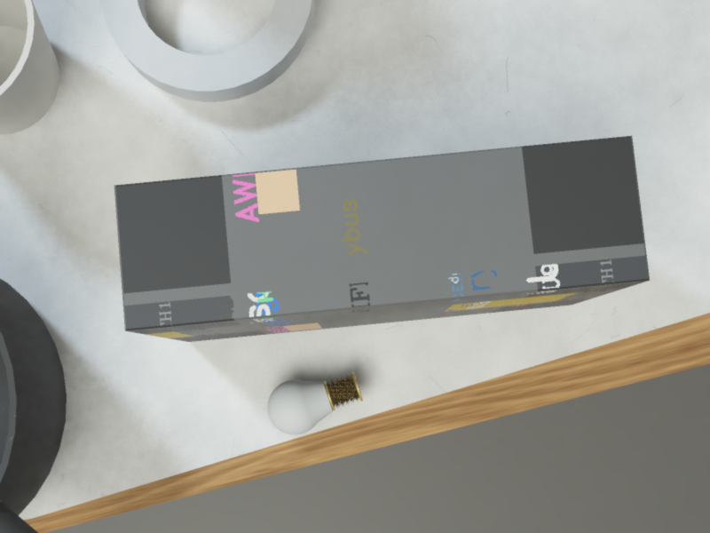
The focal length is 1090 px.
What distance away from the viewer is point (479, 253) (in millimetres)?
434

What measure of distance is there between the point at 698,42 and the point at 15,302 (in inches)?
15.63

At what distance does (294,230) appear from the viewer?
1.428 feet

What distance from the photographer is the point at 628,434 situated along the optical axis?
4.636 ft

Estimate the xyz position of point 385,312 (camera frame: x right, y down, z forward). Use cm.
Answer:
(1.3, 2.0, 48.1)

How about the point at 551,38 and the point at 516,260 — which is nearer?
the point at 516,260

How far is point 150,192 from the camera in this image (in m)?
0.437

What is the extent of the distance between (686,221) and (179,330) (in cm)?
29.3

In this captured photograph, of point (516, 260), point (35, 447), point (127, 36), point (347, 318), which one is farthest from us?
point (127, 36)

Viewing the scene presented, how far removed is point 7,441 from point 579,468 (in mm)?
1034

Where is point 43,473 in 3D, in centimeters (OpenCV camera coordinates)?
(-16.3, 10.9, 57.2)

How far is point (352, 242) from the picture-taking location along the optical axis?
43.5cm

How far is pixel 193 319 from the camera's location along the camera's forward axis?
432 millimetres

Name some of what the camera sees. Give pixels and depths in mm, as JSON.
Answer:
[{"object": "bulb", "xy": [308, 402], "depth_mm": 564}, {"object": "box", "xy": [380, 240], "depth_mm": 435}]

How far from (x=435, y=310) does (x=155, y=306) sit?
0.138 meters

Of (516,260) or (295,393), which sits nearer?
(516,260)

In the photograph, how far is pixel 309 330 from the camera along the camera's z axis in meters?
0.588

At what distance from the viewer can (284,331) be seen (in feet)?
1.902
